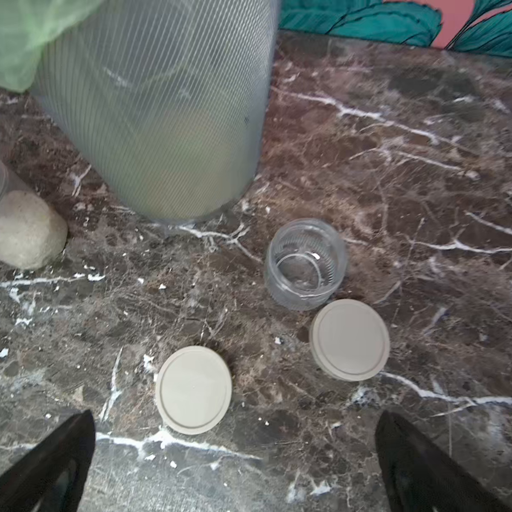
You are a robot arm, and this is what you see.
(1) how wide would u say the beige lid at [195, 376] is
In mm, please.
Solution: around 79 mm
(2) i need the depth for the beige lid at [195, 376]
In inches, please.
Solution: around 11.9 in
